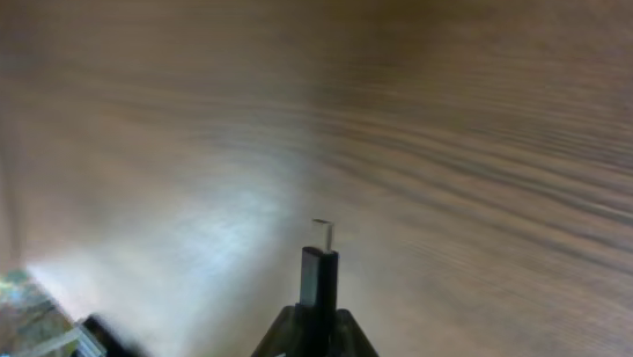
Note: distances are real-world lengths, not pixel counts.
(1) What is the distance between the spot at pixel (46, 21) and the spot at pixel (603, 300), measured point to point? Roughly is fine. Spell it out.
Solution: fifty-nine centimetres
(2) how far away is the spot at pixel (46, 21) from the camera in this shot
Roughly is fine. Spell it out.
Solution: forty-five centimetres
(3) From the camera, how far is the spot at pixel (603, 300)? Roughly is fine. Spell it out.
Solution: fifteen centimetres
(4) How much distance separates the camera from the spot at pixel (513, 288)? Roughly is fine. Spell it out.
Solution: seventeen centimetres
